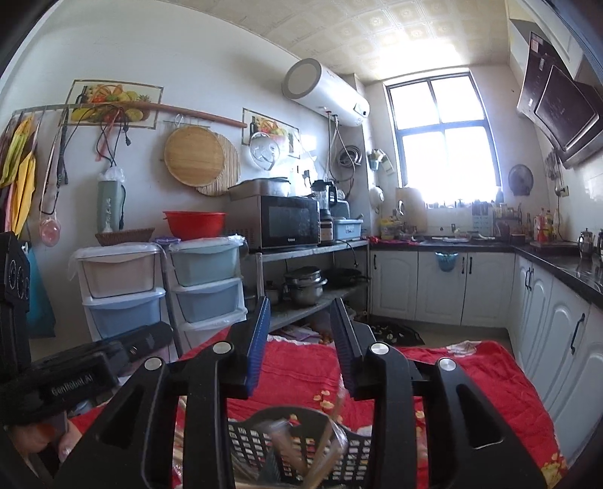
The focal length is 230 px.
what depth is the spot at pixel (437, 219) at
Give it in m. Reply in plain English.

From the lens, the spot at pixel (437, 219) is about 2.02 meters away.

Guess how far the spot at pixel (425, 278) is from the lens. Give it in m. Reply in plain English.

The spot at pixel (425, 278) lies at roughly 1.64 meters from the camera.

Give me the depth of the spot at pixel (345, 247). Give it in m. Reply in plain English.

The estimated depth of the spot at pixel (345, 247) from the camera is 1.61 meters.

How long would a straight line from the spot at pixel (425, 278) to the spot at pixel (345, 247) be in m? Reply in plain English.

A string stretched from the spot at pixel (425, 278) to the spot at pixel (345, 247) would measure 0.72 meters.

Which would the camera see as farther away: the spot at pixel (379, 68) or the spot at pixel (171, 119)? Reply in plain English.

Checking the spot at pixel (379, 68) against the spot at pixel (171, 119), the farther from the camera turns out to be the spot at pixel (379, 68).

What's the as-the-crow-flies distance from the spot at pixel (437, 219) to the spot at pixel (171, 119) in m? Reply in plain English.

Between the spot at pixel (437, 219) and the spot at pixel (171, 119), the distance is 2.37 meters.

Distance from camera: which is greater, the spot at pixel (230, 257) or the spot at pixel (410, 142)? Reply in plain English.

Out of the spot at pixel (230, 257) and the spot at pixel (410, 142), the one further from the camera is the spot at pixel (410, 142).

